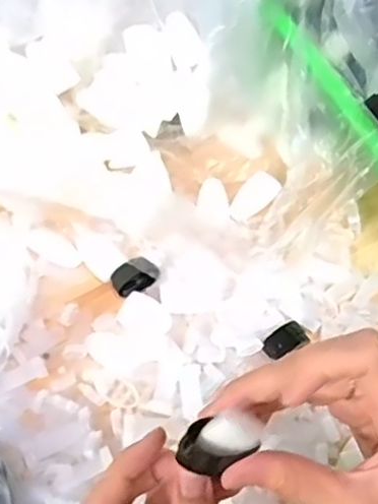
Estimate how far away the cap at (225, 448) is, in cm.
27.2
